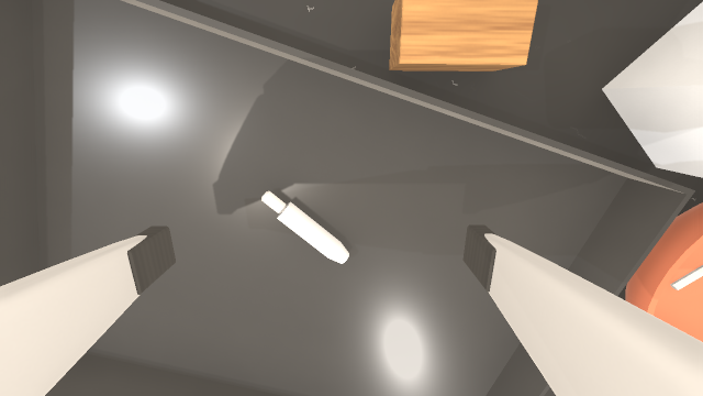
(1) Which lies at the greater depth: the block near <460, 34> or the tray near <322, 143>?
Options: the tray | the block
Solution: the tray
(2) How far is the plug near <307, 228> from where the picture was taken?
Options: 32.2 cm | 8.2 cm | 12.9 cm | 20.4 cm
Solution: 12.9 cm
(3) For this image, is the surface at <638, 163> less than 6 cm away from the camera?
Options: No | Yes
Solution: No
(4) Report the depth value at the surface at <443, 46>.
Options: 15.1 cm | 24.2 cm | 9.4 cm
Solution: 9.4 cm
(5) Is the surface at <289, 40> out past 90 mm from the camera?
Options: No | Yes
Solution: Yes
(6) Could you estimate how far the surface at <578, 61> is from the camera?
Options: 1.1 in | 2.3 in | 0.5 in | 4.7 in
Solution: 4.7 in
